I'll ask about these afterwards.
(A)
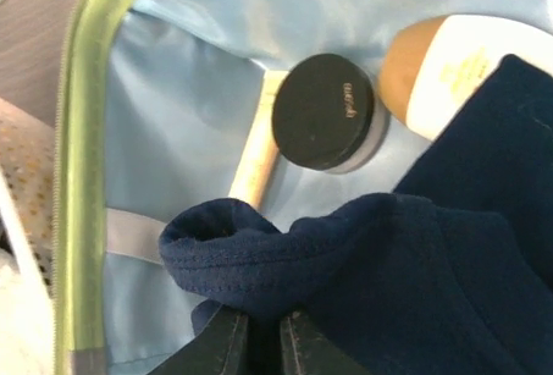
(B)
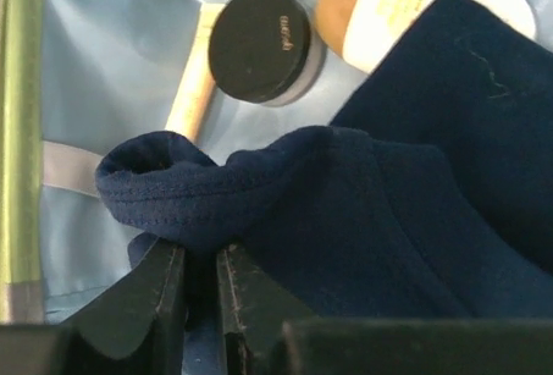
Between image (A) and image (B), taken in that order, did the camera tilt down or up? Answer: down
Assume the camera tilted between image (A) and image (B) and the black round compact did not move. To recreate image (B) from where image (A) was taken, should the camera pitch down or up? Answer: down
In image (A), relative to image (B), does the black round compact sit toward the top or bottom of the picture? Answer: bottom
